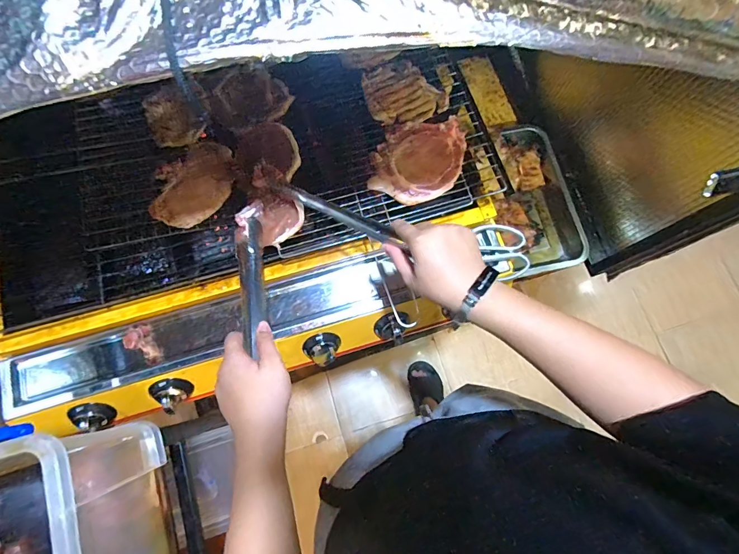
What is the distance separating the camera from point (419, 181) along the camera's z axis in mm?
571

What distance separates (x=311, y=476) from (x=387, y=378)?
404 mm

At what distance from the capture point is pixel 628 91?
62.8cm

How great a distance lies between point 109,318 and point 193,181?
9.00 inches

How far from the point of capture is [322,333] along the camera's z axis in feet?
1.991

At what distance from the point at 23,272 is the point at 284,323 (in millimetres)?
380

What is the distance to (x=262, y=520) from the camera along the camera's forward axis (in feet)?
1.140

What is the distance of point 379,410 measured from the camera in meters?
1.311

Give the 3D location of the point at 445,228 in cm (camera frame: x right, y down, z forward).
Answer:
(8.0, -5.1, 40.4)

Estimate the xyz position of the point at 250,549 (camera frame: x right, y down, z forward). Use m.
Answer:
(-0.103, 0.235, 0.333)

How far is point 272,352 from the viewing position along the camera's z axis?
42.6cm

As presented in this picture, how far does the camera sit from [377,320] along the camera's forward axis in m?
0.621

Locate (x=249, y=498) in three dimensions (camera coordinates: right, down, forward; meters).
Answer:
(-0.109, 0.201, 0.352)

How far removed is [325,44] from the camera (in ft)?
0.938

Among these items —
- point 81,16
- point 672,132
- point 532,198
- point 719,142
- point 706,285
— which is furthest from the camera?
point 706,285

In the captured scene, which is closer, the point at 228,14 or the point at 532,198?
the point at 228,14

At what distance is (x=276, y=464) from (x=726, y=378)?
66.77 inches

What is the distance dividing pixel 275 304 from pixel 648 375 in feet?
1.551

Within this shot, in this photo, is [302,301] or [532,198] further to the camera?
[532,198]

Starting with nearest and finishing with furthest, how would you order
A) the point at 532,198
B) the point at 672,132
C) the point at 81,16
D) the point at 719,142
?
the point at 81,16 < the point at 719,142 < the point at 672,132 < the point at 532,198

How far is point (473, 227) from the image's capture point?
2.043 ft

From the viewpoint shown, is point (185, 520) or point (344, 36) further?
point (185, 520)

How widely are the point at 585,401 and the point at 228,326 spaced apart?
0.480 m
